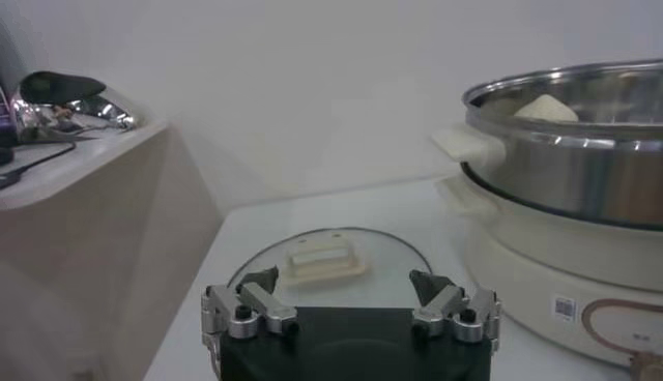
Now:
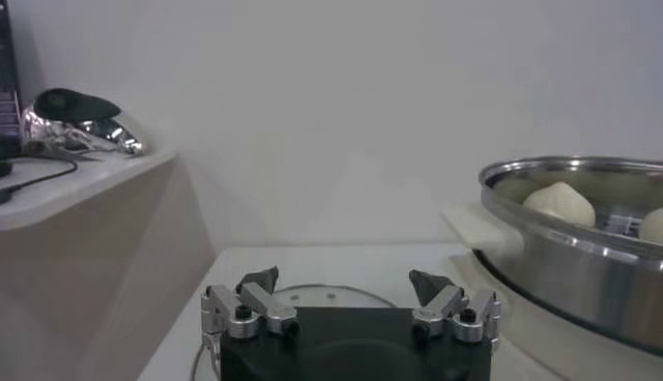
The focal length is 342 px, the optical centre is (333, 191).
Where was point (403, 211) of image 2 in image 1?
[398, 151]
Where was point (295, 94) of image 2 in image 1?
[276, 46]
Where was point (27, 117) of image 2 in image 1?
[15, 106]
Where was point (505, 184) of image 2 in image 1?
[491, 105]
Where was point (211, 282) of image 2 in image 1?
[223, 240]
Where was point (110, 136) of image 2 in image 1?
[101, 113]
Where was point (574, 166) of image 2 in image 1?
[555, 78]
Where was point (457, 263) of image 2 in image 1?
[450, 184]
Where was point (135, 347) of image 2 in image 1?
[163, 313]
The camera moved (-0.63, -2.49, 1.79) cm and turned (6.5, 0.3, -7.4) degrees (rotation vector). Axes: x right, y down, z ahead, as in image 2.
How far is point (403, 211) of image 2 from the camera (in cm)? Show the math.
Same point in image 1: (398, 151)
Lens distortion: small
Corrected for the turn = (398, 151) rotated by (-6.5, -0.3, 7.4) degrees = (398, 198)
Shift in y = 198 - 211 = -13 px
Pixels from centre = 198 - 191 = 7 px
Depth = (focal length · move down - pixels from centre · move ahead) / shift = (342 · (-2.49) - 7 · 1.79) / (-13) = (-851.58 - 12.53) / (-13) = -864.11 / (-13) = 66.5 cm
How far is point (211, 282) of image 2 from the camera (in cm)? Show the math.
Same point in image 1: (223, 240)
Lens distortion: small
Corrected for the turn = (223, 240) rotated by (-6.5, -0.3, 7.4) degrees = (211, 265)
Shift in y = 265 - 282 = -17 px
Pixels from centre = 265 - 191 = 74 px
Depth = (focal length · move down - pixels from centre · move ahead) / shift = (342 · (-2.49) - 74 · 1.79) / (-17) = (-851.58 - 132.46) / (-17) = -984.04 / (-17) = 57.9 cm
